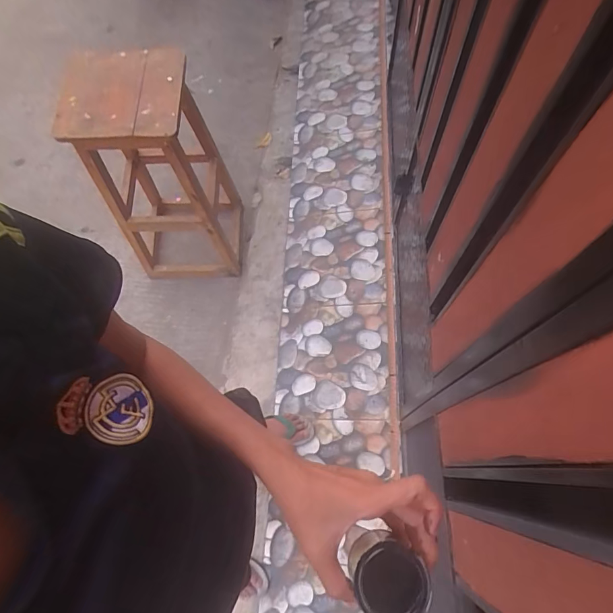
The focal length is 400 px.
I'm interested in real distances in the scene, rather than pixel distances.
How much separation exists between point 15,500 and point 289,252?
1.455m

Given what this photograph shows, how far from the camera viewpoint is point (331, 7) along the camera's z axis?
2.101m

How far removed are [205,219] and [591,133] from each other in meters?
1.099

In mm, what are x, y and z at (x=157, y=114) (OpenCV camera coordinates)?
(-360, -466, 970)

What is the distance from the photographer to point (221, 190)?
1.558 metres

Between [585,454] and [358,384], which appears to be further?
[358,384]

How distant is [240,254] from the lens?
63.82 inches

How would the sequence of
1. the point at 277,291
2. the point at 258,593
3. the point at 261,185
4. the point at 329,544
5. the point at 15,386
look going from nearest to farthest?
the point at 15,386 → the point at 329,544 → the point at 258,593 → the point at 277,291 → the point at 261,185

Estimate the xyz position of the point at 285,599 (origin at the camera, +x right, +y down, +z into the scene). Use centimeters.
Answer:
(-5.9, 83.7, 114.2)

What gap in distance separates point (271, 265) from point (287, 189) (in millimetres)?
391

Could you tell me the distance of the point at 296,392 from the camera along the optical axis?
1.356m

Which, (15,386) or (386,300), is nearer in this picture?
(15,386)

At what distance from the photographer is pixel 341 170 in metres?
1.662

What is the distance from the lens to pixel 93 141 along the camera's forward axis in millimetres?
985

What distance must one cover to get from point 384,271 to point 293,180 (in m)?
0.612

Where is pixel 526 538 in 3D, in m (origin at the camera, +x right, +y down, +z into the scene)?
(0.233, 0.246, 0.424)

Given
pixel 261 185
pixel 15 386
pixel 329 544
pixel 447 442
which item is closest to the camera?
pixel 15 386

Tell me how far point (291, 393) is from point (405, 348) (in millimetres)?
417

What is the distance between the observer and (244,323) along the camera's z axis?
1.519m

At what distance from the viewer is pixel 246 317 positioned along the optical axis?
152.8 cm

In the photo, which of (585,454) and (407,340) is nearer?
(585,454)

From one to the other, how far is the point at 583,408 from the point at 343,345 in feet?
3.481

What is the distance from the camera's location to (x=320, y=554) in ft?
1.010
